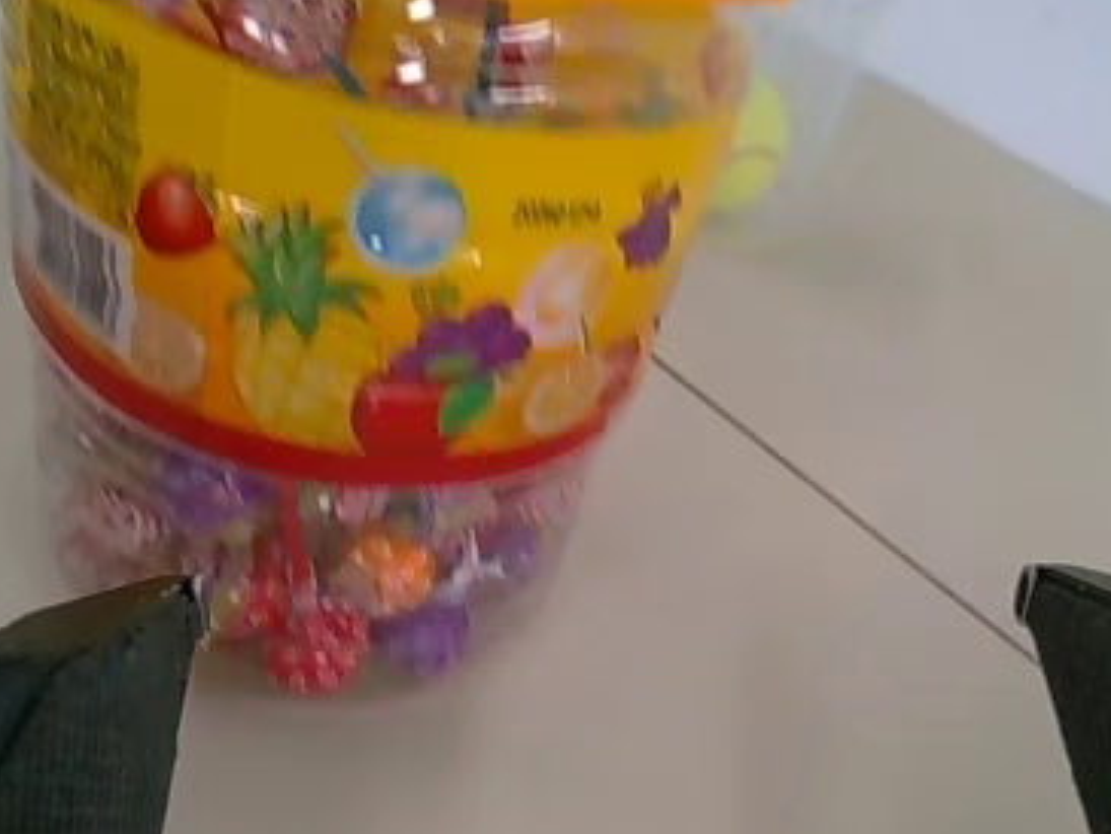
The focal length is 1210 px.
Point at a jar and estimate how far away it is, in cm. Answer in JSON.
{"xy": [378, 74], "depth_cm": 14.5}
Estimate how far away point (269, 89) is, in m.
0.146
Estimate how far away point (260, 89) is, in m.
0.146
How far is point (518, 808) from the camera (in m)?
0.230
